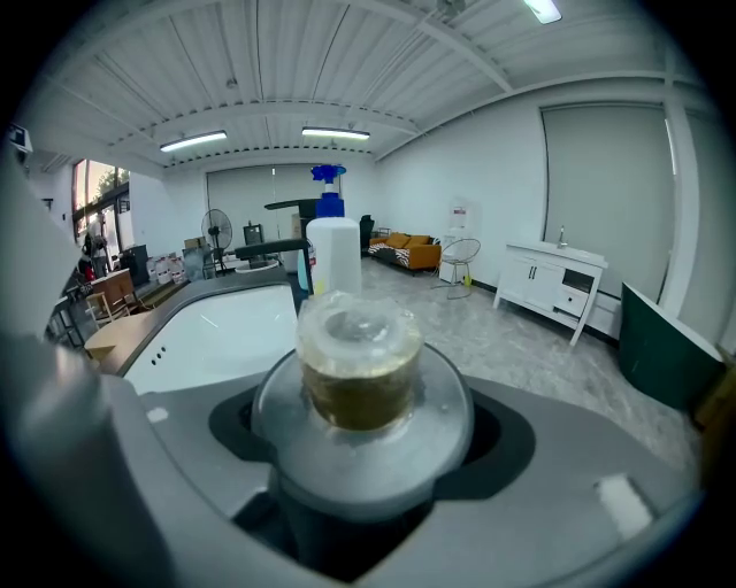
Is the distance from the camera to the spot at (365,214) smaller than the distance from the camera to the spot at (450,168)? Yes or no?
No.
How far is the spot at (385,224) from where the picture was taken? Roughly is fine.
4.6 m.
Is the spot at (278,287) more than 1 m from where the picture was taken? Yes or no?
No.
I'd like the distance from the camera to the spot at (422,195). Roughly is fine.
3.2 m.
